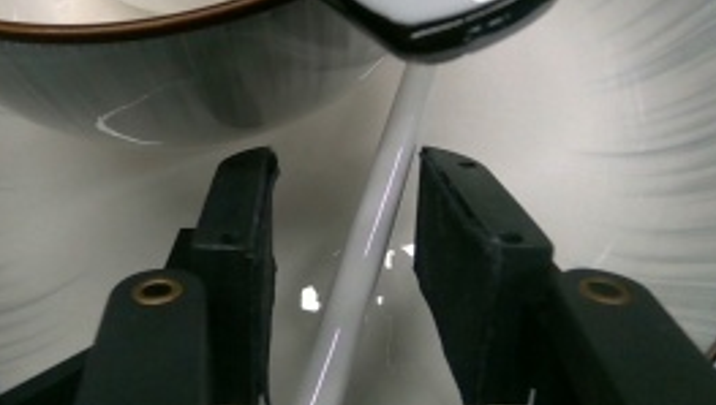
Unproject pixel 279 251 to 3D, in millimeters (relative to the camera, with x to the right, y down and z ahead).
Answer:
(-17, 10, 126)

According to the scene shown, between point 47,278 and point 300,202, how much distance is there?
5.6cm

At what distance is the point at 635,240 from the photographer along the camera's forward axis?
121 millimetres

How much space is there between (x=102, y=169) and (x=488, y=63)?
0.097 metres

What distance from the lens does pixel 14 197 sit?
0.409ft

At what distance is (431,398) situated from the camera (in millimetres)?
111

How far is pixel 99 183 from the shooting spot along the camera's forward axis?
0.132 metres

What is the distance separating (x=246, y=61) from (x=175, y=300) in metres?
0.032

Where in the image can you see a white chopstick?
[377,232]

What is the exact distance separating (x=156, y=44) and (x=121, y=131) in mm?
27

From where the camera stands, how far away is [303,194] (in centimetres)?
13.2

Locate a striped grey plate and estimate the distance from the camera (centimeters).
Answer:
(632, 150), 13.3 centimeters

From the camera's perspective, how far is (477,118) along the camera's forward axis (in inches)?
5.54

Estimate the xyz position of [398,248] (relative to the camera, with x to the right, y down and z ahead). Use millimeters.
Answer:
(8, 10, 127)

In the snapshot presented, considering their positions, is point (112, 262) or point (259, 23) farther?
point (112, 262)

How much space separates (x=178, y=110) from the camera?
3.31 inches

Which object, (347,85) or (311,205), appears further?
(311,205)

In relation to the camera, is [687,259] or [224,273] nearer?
[224,273]

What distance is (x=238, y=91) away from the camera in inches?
3.27
